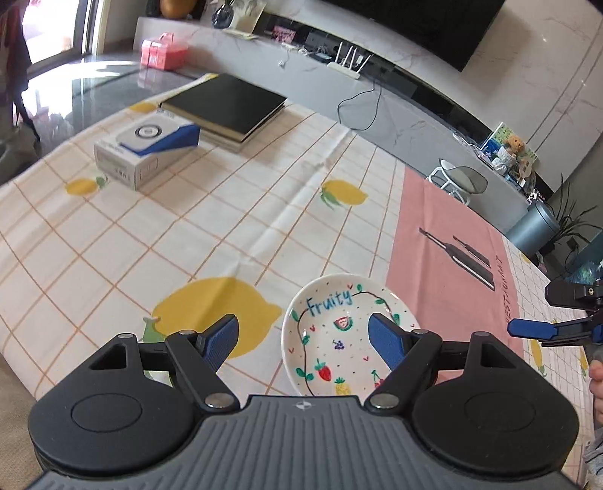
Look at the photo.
How far is point (533, 248) from me, looking through this camera? Answer: Approx. 1.350 m
is the camera less than 0.8 m away from point (476, 50)
True or false? Answer: False
is point (197, 170) behind point (322, 312) depth-wise
True or false? Answer: True
So how far away from us is point (187, 325) in this picture? Answer: Approx. 0.189 m
From the viewpoint of this shot, is point (161, 213) under 0.4 m away? True or false? Answer: True
From this vantage point, how far off is point (328, 356)? Answer: Approx. 0.213 m
